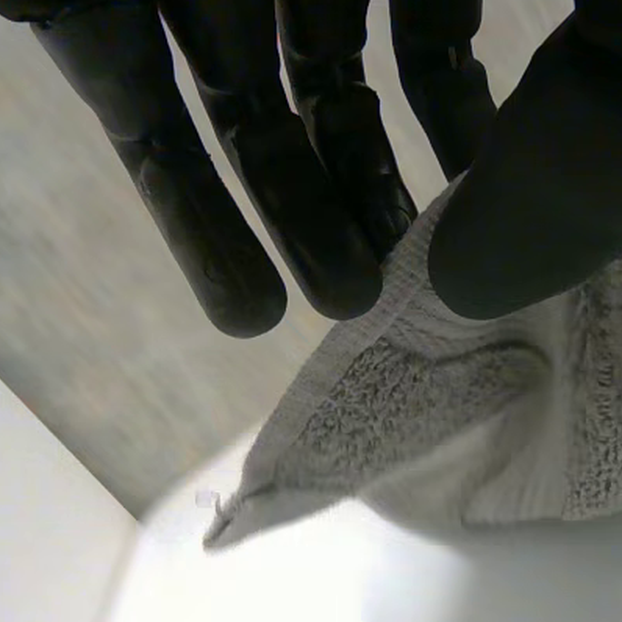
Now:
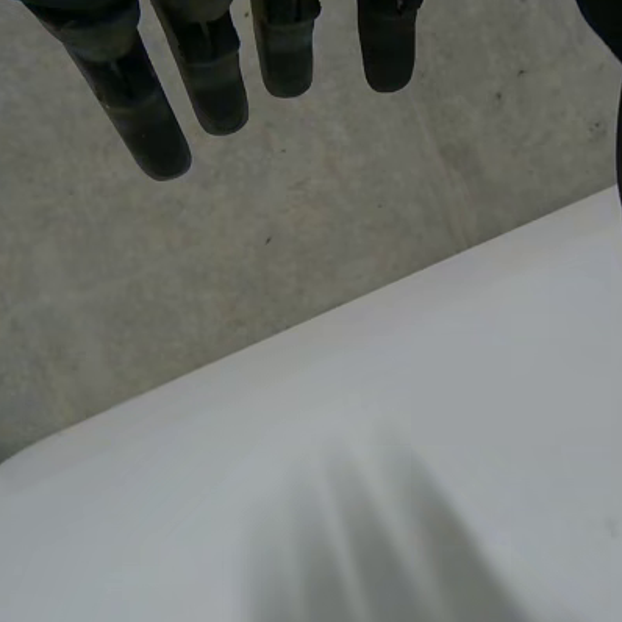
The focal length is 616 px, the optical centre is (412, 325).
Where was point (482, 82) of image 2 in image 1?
[523, 51]
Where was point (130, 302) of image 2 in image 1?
[231, 341]
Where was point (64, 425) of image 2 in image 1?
[194, 471]
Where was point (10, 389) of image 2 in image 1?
[138, 446]
